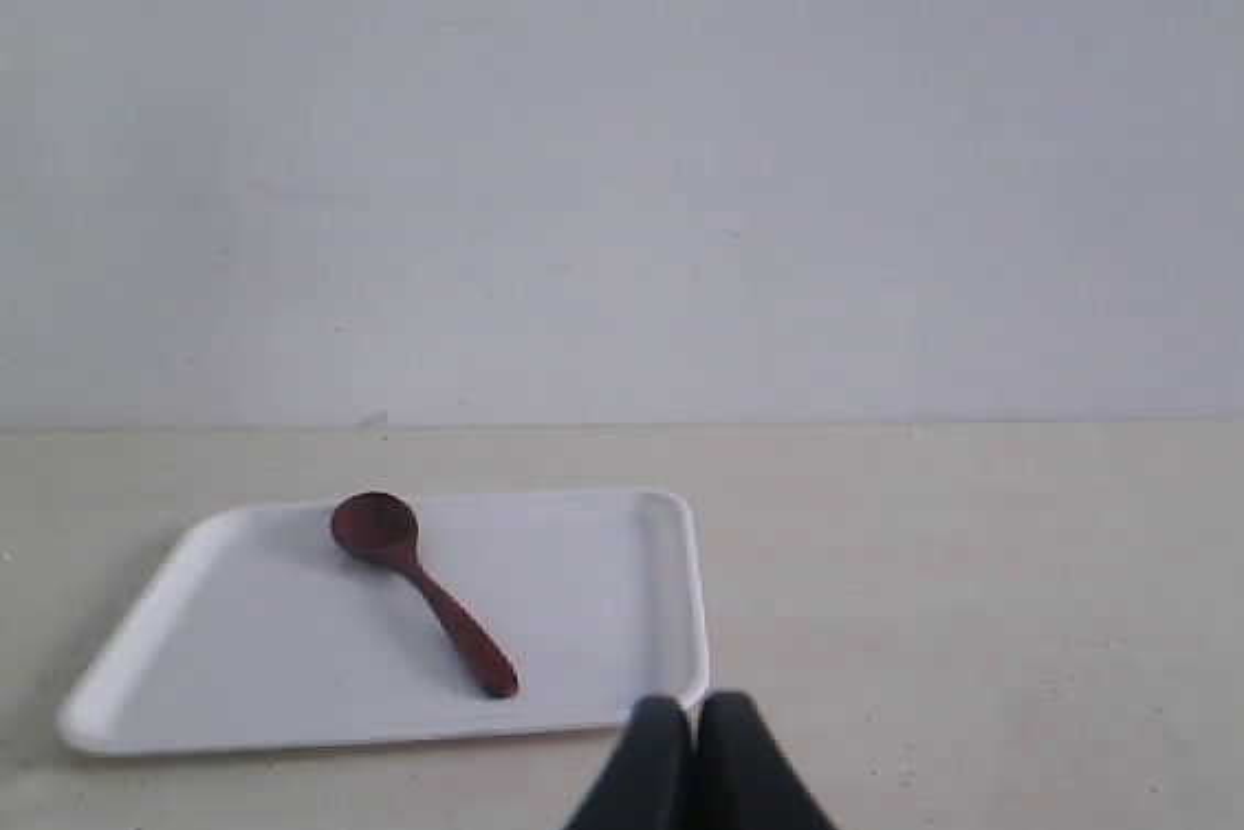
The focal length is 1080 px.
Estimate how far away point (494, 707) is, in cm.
44.9
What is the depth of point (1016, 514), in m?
0.588
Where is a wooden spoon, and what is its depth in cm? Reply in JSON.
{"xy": [375, 527], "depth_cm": 56.6}
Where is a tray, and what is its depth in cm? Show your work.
Position in the image: (267, 639)
Edge pixels: (112, 635), (701, 603)
Span in pixels = √((701 − 112)² + (635 − 603)²) = 590 px
Actual span ≈ 26.0 cm
Distance = focal length × actual span / span in pixels = 1080 × 26.0 / 590 = 47.6 cm
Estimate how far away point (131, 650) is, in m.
0.480
